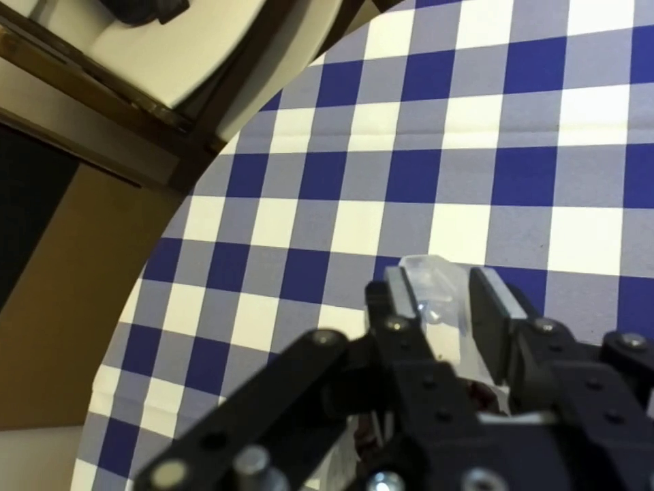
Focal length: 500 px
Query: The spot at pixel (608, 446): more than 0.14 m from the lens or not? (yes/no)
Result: No
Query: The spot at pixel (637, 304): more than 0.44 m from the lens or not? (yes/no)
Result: No
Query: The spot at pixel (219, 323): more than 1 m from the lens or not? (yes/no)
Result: No
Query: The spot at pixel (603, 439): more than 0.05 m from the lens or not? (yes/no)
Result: Yes
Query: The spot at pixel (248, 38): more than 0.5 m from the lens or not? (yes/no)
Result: Yes
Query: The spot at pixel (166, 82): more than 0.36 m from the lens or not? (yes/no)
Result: Yes
